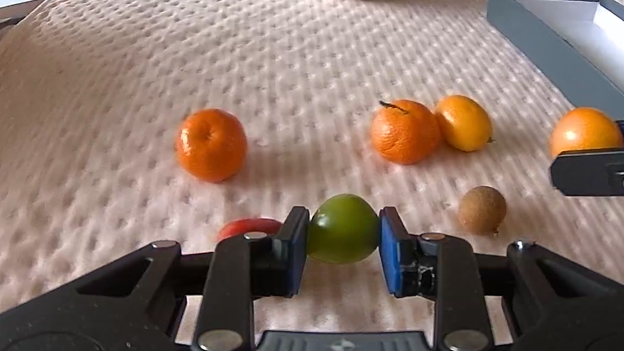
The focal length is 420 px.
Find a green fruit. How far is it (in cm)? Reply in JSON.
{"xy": [344, 229], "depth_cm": 14.2}
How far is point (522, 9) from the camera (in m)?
0.351
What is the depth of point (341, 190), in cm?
22.5
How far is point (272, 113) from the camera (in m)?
0.277
